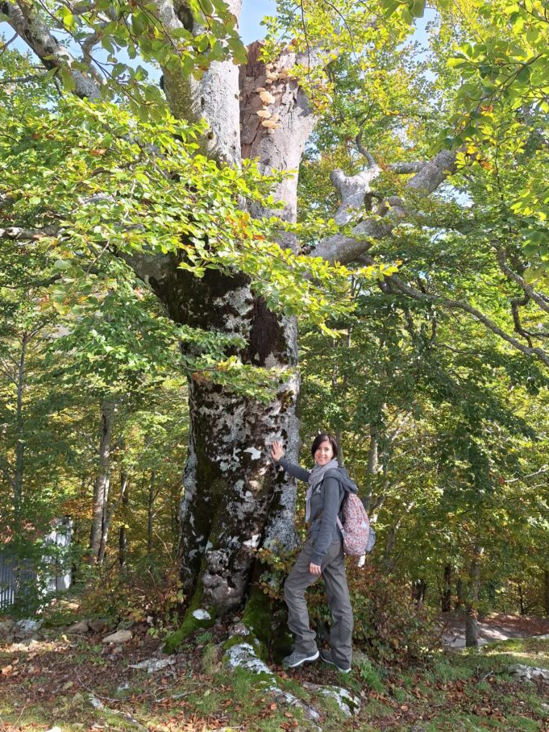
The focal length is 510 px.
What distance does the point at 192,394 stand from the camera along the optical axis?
18.9ft

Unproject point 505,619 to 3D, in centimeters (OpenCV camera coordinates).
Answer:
(894, 981, 2022)

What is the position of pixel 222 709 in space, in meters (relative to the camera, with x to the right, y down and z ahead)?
(-0.38, 2.47, 3.79)

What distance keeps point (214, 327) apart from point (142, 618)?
310cm

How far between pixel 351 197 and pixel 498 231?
2.56m

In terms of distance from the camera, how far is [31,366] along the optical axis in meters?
11.5

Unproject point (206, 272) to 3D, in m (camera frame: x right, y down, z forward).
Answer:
(-0.76, -1.05, 5.71)

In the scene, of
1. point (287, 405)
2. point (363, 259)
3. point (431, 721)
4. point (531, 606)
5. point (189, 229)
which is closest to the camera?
point (189, 229)

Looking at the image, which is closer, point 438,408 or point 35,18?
point 35,18

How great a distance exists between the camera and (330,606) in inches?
179

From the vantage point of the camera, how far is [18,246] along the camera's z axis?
21.6ft

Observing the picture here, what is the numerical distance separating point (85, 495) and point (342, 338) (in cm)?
1321

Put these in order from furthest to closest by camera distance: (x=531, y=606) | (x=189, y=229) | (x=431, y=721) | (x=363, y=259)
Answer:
(x=531, y=606), (x=363, y=259), (x=431, y=721), (x=189, y=229)

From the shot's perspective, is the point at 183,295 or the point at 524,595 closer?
the point at 183,295

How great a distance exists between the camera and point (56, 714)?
3.61m

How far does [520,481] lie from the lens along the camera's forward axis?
28.2 ft

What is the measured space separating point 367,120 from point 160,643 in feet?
28.7

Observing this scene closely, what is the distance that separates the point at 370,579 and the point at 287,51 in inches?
279

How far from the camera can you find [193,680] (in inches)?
166

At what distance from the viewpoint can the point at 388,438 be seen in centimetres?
863

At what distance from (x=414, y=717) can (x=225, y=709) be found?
1.62 m

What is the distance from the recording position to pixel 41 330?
12.1 meters

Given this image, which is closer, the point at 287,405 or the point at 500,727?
the point at 500,727
